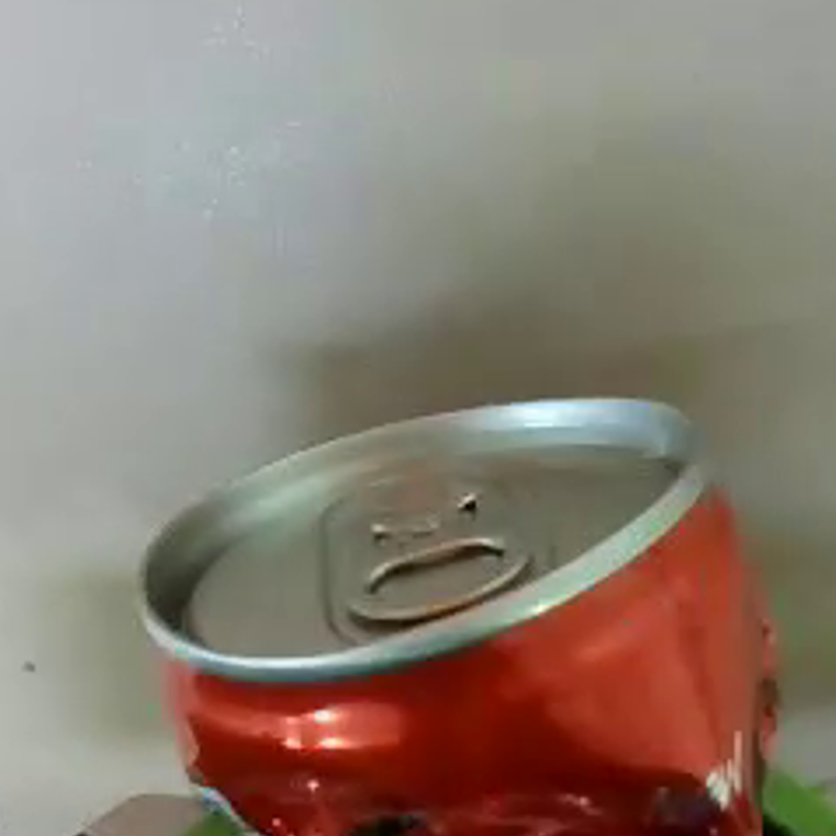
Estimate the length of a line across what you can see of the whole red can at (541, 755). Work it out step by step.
Physical size ~ 5.5 cm
Endpoints: (186, 762), (760, 751)
Apparent size = sqrt((760 - 186)**2 + (762 - 751)**2) = 574 px
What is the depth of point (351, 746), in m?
0.11
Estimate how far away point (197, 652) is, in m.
0.11
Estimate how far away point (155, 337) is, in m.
0.15
